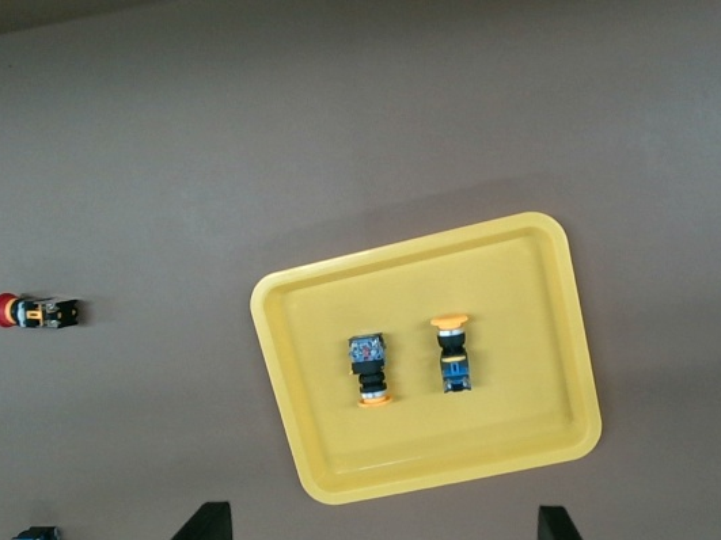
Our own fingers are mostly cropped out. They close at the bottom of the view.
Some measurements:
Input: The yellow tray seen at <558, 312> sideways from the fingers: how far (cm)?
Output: right by 15.4 cm
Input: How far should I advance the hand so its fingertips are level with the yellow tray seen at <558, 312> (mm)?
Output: 391 mm
